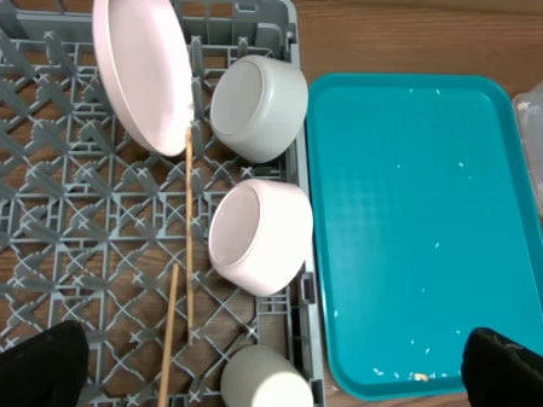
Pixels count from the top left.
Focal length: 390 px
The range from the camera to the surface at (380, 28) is 0.585m.
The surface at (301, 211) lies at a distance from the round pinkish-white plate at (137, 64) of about 0.223m.
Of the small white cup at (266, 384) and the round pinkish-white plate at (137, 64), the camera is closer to the small white cup.
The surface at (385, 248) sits 0.488m from the camera.
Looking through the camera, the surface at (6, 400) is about 0.069m away.
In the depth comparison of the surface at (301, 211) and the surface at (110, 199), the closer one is the surface at (301, 211).
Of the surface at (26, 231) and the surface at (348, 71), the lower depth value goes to the surface at (26, 231).
